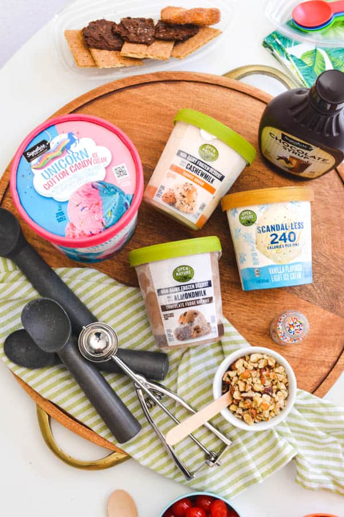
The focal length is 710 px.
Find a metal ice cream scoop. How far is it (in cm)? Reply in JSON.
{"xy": [146, 389], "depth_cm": 74.7}
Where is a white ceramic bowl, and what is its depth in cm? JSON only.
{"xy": [290, 388], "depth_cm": 73.7}
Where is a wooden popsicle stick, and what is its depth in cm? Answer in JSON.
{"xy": [198, 419], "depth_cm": 72.3}
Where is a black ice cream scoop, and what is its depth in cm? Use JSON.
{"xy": [43, 359], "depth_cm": 75.8}
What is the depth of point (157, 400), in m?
0.751
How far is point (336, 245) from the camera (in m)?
0.798
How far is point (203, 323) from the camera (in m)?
0.738
